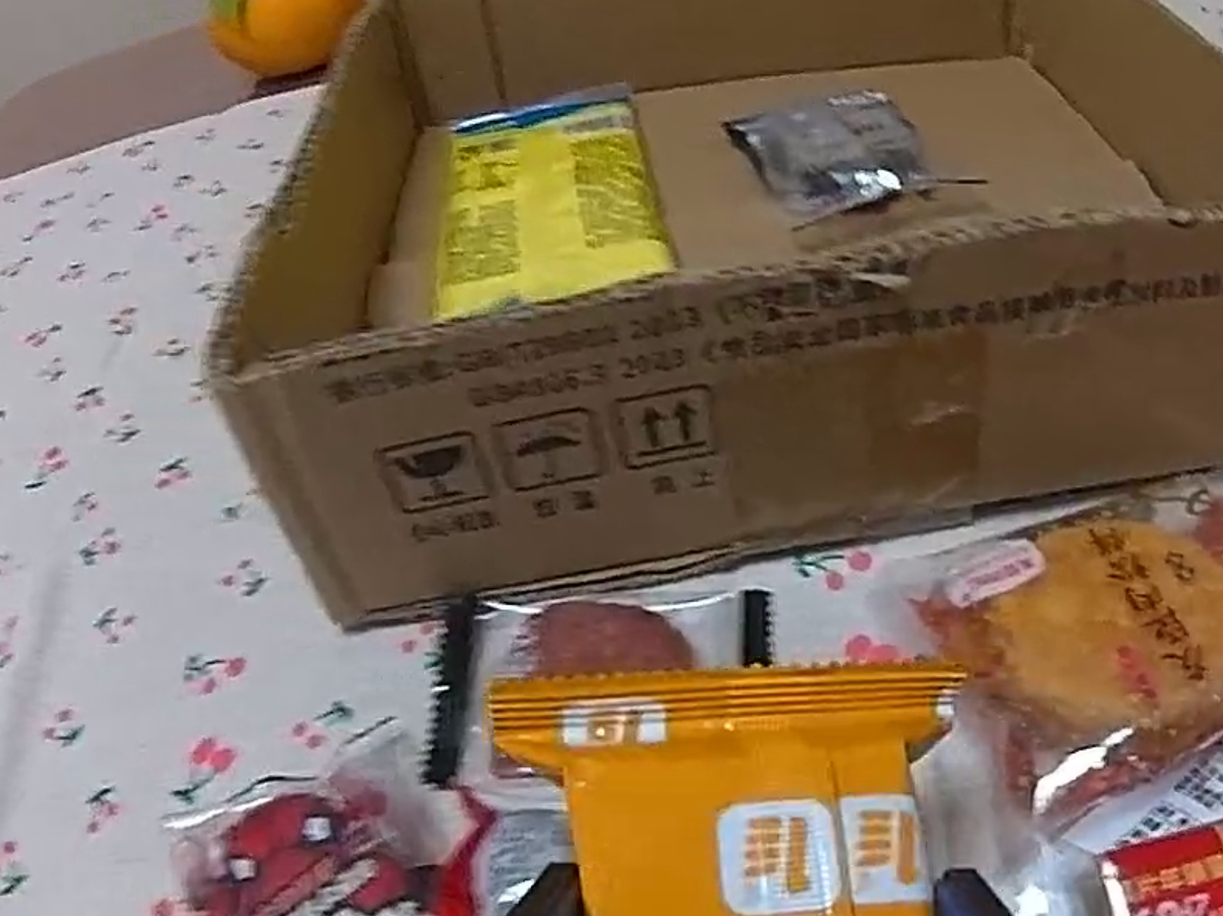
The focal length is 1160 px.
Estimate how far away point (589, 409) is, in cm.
22.0
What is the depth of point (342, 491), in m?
0.22
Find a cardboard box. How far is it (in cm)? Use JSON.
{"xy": [1144, 294], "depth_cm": 22.1}
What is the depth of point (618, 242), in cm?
29.3
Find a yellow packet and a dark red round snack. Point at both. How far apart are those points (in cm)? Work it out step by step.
Yellow packet: at (550, 197), depth: about 31.8 cm
Dark red round snack: at (576, 636), depth: about 24.7 cm
Offset in the image plane: about 12.9 cm
Depth offset = 31.8 - 24.7 = 7.1 cm
Total distance = sqrt(offset in the image plane^2 + depth offset^2) = sqrt(12.9^2 + 7.1^2) = 14.7 cm
